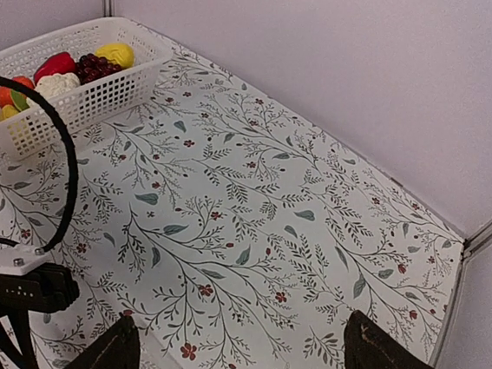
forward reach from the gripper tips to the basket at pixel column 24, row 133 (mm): 282
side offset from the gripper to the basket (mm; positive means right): -307
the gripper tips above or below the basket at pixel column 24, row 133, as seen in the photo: below
